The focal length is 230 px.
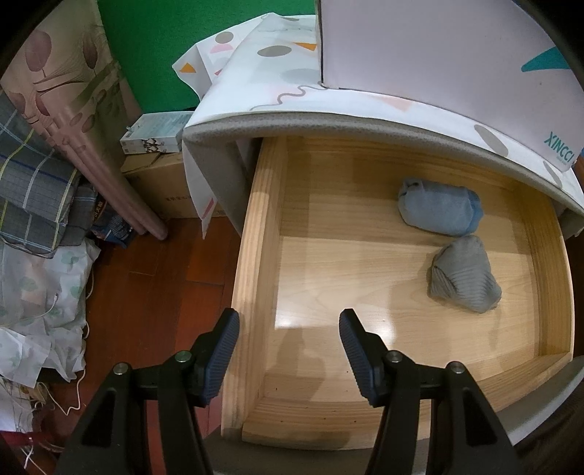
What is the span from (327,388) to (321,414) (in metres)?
0.043

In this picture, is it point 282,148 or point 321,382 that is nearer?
point 321,382

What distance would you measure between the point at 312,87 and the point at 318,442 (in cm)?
22.1

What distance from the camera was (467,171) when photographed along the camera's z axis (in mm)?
245

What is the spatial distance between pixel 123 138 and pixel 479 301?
2.422ft

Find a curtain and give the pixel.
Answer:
(91, 145)

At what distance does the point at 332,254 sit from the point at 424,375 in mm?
162

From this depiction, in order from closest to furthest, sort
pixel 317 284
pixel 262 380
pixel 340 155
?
pixel 262 380 → pixel 317 284 → pixel 340 155

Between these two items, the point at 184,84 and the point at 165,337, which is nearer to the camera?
the point at 184,84

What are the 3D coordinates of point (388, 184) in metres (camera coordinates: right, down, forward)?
(0.121, -0.082, 0.247)

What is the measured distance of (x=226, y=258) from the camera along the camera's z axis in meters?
0.588

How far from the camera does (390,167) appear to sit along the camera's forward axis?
25.6 cm

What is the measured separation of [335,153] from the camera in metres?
0.266

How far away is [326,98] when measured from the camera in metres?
0.107

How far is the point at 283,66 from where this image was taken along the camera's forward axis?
0.129 meters

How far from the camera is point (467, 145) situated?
0.307ft

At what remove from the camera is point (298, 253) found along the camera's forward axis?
224mm

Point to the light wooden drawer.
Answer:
(262, 233)

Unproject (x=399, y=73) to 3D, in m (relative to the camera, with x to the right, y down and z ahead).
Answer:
(0.070, -0.112, 0.095)
